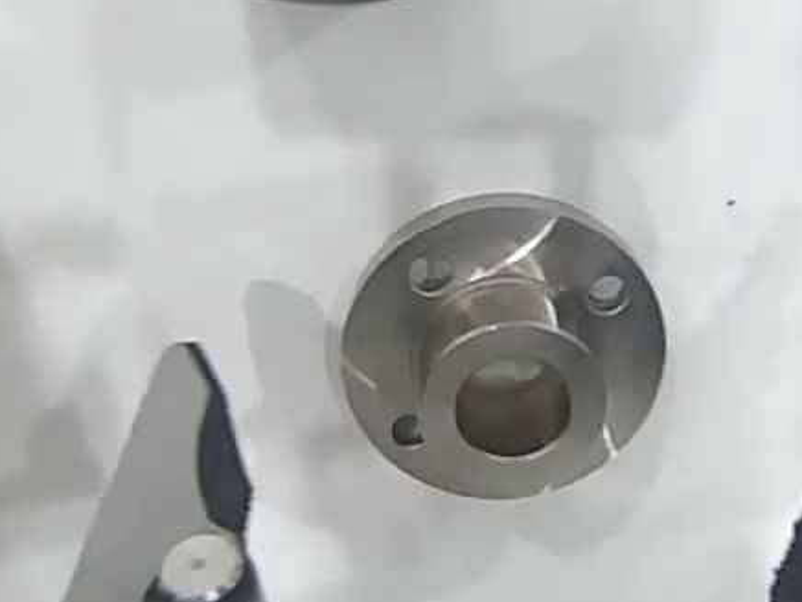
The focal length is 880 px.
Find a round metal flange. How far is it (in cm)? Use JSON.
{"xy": [508, 335], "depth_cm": 14.1}
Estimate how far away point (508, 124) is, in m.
0.14
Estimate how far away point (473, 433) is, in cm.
15.1
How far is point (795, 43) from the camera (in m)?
0.14
